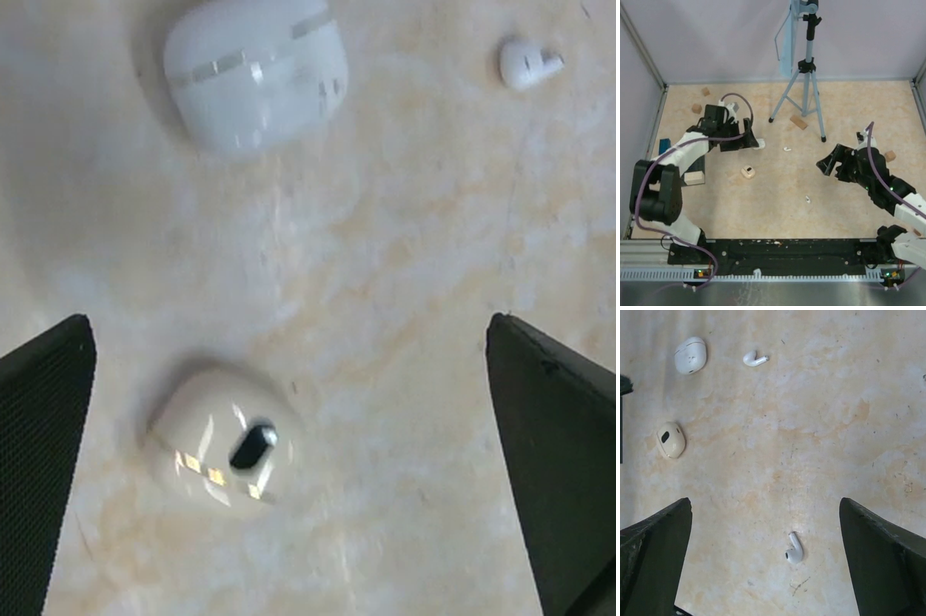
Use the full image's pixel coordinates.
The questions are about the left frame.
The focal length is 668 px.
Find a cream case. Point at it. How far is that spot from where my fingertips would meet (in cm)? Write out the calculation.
Where the fingertips would meet: at (293, 333), depth ~ 14.9 cm
Cream case: at (222, 435), depth ~ 21.1 cm
Ahead = object depth - fingertip depth = 21.1 - 14.9 = 6.2 cm
Right of the fingertips ~ -2.2 cm
Down from the fingertips ~ 4.0 cm
Distance = sqrt(ahead**2 + right**2 + down**2) = sqrt(6.2**2 + (-2.2)**2 + 4.0**2) = 7.7 cm
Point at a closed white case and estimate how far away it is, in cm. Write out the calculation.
Location: (257, 62)
Opposite edges: (173, 102), (337, 31)
Size in pixels = sqrt((337 - 173)**2 + (102 - 31)**2) = 179 px
Real size ~ 5.2 cm
Distance from the camera = focal length * real size / size in pixels = 668 * 5.2 / 179 = 19.4 cm
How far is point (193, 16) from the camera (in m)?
0.181
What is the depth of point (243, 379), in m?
0.223
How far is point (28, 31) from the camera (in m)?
0.178
